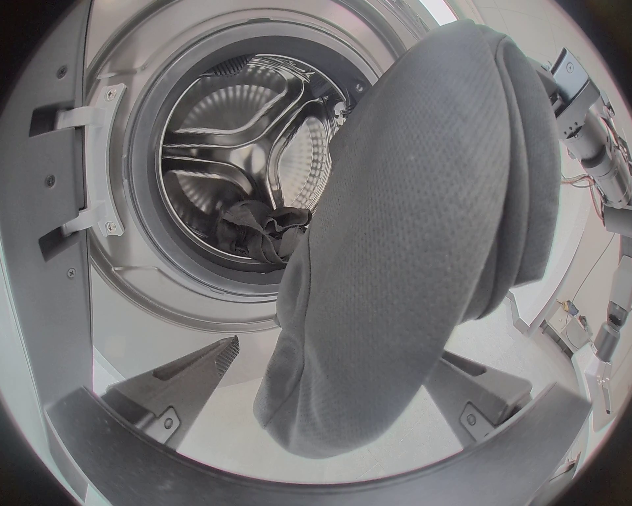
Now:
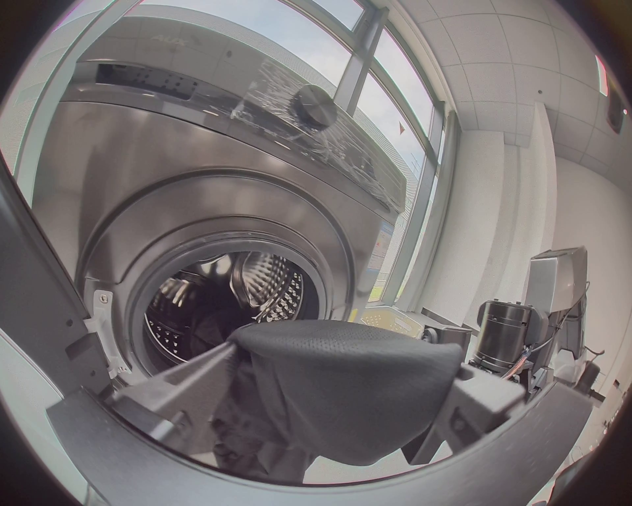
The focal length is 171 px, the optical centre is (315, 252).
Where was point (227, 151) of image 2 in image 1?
out of view
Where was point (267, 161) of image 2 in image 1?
out of view
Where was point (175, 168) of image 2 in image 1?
out of view
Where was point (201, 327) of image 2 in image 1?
[232, 211]
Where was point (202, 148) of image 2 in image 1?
out of view
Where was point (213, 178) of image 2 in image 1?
out of view
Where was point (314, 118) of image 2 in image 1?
out of view
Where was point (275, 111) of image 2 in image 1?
out of view
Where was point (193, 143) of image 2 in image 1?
out of view
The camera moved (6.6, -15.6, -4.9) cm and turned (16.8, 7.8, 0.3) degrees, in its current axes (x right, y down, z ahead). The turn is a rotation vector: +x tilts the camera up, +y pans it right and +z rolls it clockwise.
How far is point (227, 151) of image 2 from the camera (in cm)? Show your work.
Same point in image 1: out of view, so can't triangulate
Depth ≈ 14.0 cm
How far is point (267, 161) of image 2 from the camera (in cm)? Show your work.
Same point in image 1: out of view, so can't triangulate
Depth ≈ 16.7 cm
